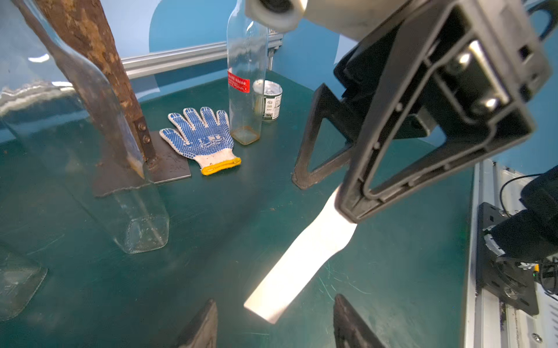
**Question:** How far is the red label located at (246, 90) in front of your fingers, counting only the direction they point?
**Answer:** 12.2 inches

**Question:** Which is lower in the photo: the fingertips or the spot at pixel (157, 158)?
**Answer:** the fingertips

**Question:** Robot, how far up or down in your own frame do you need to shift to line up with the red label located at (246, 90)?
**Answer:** 3.1 inches up

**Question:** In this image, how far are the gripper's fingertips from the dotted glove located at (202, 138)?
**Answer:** 13.8 inches

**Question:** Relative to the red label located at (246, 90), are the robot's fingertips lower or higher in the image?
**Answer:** lower

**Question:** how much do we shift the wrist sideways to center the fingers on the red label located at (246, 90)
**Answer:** 1.9 inches left

